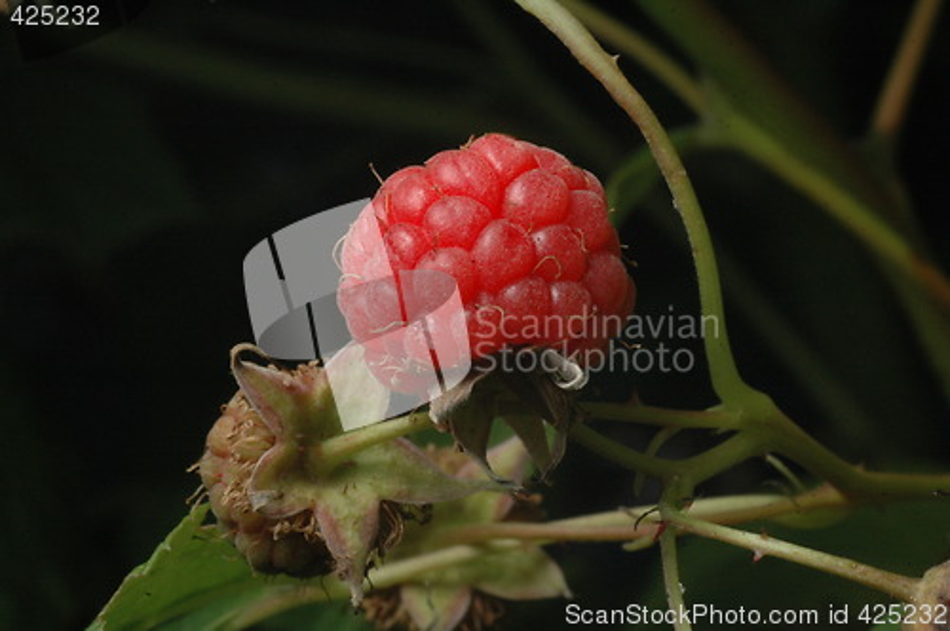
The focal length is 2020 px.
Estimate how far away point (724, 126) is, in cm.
16.1
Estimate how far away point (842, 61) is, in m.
0.174
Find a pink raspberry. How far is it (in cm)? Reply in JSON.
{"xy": [487, 255], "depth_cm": 11.5}
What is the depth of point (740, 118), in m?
0.161
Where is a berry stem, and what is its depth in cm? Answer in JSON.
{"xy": [800, 555], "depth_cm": 11.8}
